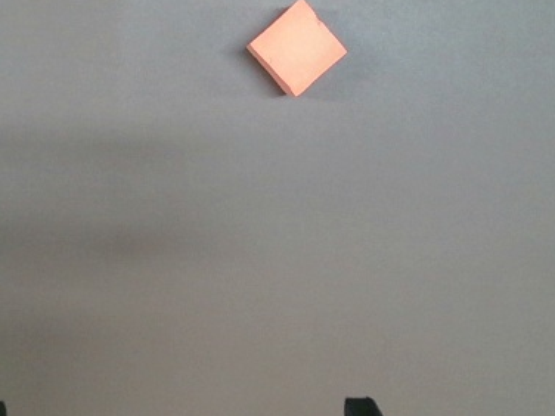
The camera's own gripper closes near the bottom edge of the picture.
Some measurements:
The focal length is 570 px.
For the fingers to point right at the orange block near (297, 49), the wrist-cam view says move up.
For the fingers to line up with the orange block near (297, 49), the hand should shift 9 cm to the right.
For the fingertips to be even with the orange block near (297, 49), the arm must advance 36 cm.
